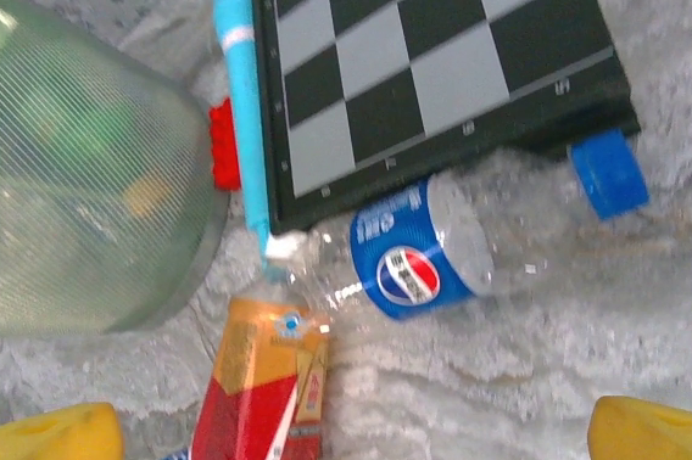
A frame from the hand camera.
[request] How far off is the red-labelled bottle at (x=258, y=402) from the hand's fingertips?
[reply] 14.9 centimeters
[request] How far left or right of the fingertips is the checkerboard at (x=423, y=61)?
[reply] right by 3.4 centimeters
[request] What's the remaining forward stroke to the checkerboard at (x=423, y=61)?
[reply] 17.1 centimeters
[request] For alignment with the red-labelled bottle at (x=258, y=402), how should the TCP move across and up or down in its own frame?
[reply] left by 4.5 centimeters, down by 9.5 centimeters
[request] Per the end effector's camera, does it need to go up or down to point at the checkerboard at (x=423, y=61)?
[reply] up
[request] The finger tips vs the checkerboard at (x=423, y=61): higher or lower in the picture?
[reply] lower
